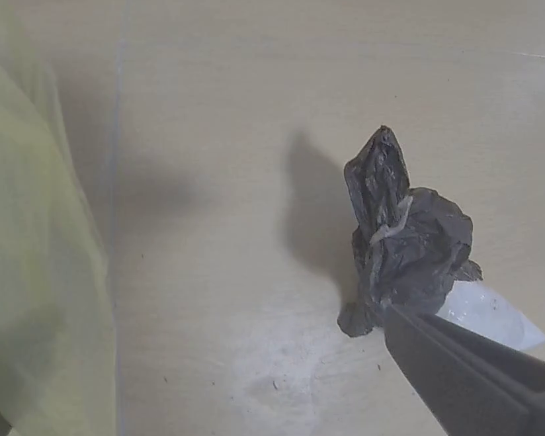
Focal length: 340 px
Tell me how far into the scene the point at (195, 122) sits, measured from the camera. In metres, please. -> 0.290
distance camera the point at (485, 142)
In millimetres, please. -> 345
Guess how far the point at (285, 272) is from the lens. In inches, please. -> 11.4
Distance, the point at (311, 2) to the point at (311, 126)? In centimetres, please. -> 15.0
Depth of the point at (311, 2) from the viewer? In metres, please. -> 0.329
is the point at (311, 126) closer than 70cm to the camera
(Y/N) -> Y.
